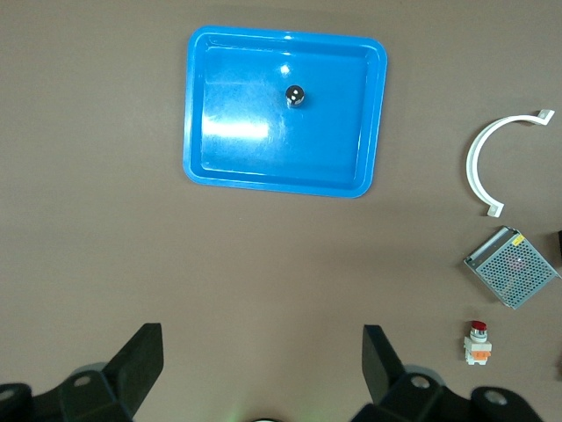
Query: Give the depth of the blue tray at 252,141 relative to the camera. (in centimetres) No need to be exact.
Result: 61
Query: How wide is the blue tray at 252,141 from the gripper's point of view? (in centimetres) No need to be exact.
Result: 33
